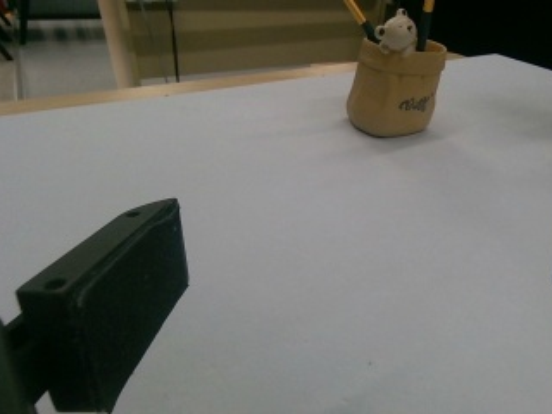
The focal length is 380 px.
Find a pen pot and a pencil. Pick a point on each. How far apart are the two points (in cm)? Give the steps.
Pen pot: at (390, 100), depth: about 32.9 cm
Pencil: at (423, 30), depth: about 30.3 cm
Difference across the image: about 5.5 cm
Depth difference = 32.9 - 30.3 = 2.6 cm
Total distance = sqrt(difference across the image^2 + depth difference^2) = sqrt(5.5^2 + 2.6^2) = 6.1 cm
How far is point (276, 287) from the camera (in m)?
0.192
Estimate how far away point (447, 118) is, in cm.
40.8
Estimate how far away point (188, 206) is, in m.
0.240
